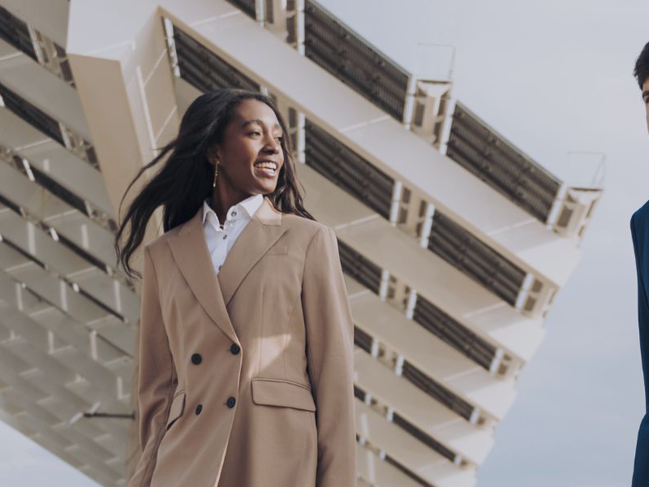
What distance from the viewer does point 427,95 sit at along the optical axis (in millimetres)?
12747

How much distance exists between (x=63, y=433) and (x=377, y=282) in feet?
81.5

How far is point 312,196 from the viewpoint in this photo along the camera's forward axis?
50.0 ft

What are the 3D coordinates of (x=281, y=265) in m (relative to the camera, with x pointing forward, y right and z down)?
(3.66, -0.09, 0.05)

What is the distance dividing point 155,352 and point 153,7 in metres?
7.76

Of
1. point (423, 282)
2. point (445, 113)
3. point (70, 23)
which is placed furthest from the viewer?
point (423, 282)

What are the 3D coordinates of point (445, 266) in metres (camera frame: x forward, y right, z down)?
(16.00, 1.17, 0.22)

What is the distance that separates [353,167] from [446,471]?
397 inches

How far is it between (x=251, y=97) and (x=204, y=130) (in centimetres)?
13

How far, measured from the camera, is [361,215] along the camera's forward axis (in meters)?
15.4

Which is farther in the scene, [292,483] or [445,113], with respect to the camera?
[445,113]

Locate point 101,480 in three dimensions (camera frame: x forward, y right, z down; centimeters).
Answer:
(4838, -655, 693)

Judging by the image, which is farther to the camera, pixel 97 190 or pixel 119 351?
pixel 119 351

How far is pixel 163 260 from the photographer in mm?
3850

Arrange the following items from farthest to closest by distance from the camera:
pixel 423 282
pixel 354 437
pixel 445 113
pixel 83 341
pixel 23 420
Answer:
pixel 23 420
pixel 83 341
pixel 423 282
pixel 445 113
pixel 354 437

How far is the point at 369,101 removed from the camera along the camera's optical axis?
12.9 meters

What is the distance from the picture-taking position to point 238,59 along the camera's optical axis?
39.0 feet

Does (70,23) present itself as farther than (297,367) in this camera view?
Yes

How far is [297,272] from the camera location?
3662 mm

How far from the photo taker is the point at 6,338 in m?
30.6

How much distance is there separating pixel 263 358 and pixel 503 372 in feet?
50.2

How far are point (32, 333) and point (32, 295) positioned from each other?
2045 mm

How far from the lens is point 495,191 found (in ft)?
45.8
